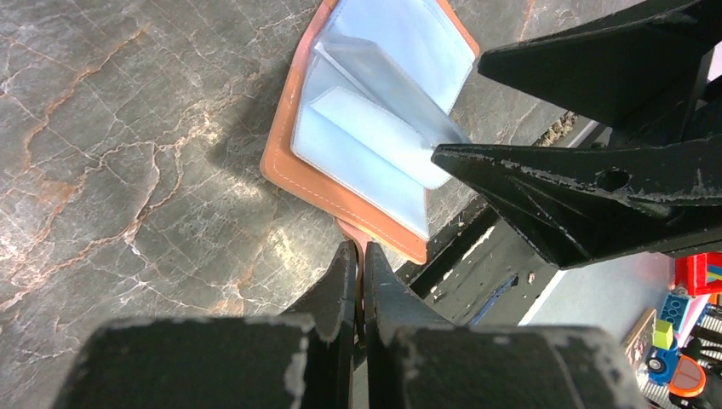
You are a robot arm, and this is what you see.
In this image, the depth of the spot at pixel (60, 187) is roughly 131 millimeters.
Comparing the spot at pixel (528, 54) with the spot at pixel (323, 171), the object at greater depth is the spot at pixel (528, 54).
The spot at pixel (316, 185) appears at a camera distance of 153 millimeters.
Of the spot at pixel (516, 322) and the spot at pixel (207, 139), the one nearer the lens is the spot at pixel (207, 139).
